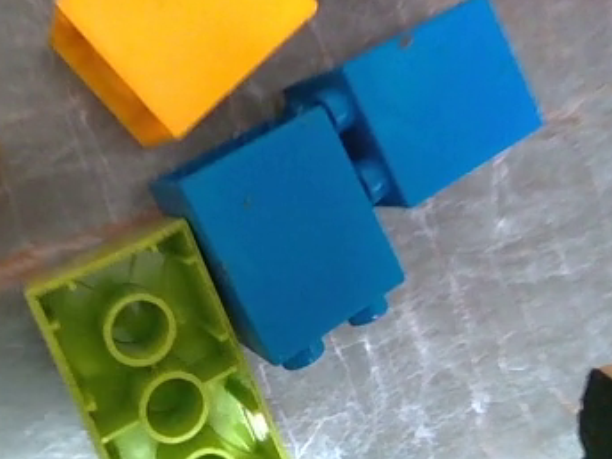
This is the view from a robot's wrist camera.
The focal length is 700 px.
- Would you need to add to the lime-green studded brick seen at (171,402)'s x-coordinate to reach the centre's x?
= yes
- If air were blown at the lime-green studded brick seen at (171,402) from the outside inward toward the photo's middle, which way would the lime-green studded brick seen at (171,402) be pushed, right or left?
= right
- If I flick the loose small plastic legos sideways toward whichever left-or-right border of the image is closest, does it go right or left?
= left
